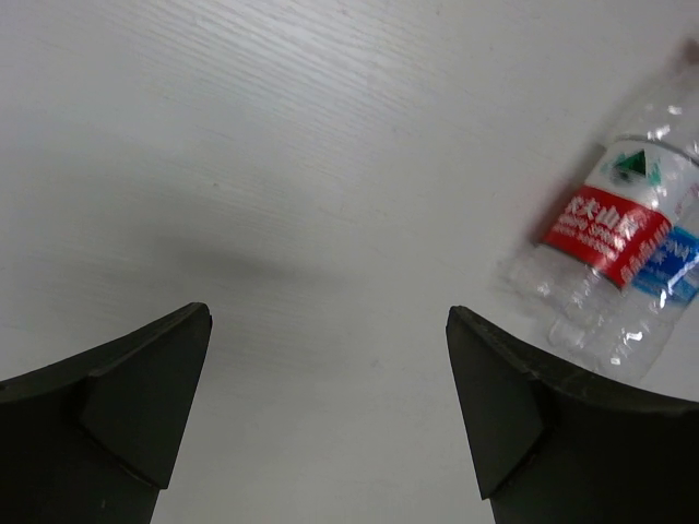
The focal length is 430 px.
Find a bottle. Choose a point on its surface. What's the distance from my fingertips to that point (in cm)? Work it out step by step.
Where the fingertips would meet: pixel (325, 314), depth: about 14.9 cm
Bottle: pixel (641, 188), depth: about 27.4 cm
Ahead = object depth - fingertip depth = 27.4 - 14.9 = 12.5 cm
Right of the fingertips: about 19.9 cm
Down from the fingertips: about -6.7 cm
Straight-line distance = sqrt(ahead^2 + right^2 + down^2) = sqrt(12.5^2 + 19.9^2 + (-6.7)^2) = 24.4 cm
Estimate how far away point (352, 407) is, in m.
0.331
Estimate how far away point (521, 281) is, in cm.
32.5
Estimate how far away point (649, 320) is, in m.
0.342
